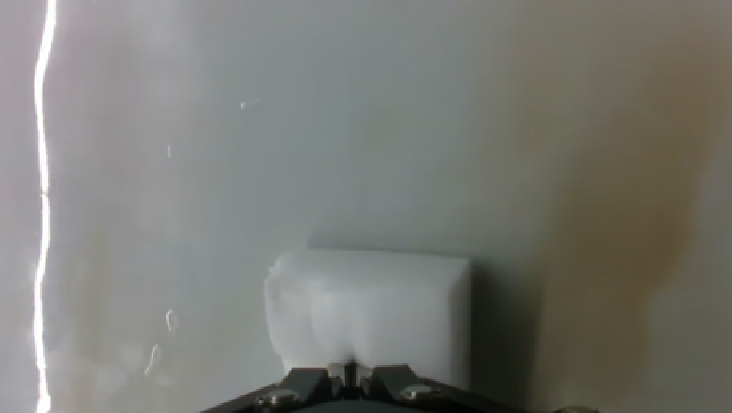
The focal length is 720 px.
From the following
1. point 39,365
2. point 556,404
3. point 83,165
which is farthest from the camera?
point 39,365

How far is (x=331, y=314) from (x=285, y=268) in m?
0.030

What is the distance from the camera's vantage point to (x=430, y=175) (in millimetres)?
250

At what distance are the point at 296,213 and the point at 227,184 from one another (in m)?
0.030

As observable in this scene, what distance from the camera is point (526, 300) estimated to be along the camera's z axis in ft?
0.811

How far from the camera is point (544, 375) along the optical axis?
25.0 cm

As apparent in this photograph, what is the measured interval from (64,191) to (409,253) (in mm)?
147

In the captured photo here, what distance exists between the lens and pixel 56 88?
29.0 cm

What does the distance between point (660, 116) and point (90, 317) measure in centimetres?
23.2

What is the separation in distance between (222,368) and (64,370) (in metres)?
0.075

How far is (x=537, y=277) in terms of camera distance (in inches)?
9.64

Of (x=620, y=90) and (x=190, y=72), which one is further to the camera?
(x=190, y=72)

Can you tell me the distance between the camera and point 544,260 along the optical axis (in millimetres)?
243

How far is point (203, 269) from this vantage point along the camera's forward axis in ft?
0.927

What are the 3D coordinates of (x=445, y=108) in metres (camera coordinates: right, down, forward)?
(0.027, -0.034, 0.245)

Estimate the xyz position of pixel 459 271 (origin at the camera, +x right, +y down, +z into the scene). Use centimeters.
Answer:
(3.1, 2.1, 23.8)

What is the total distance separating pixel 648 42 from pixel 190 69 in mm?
161

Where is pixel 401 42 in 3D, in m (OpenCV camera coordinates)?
(0.012, -0.056, 0.246)

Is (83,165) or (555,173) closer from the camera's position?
(555,173)

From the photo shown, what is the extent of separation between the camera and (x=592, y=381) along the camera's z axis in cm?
24.5

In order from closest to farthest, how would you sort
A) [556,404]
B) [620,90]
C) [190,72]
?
[620,90], [556,404], [190,72]

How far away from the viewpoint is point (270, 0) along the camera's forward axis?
257 millimetres

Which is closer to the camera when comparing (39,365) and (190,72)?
(190,72)
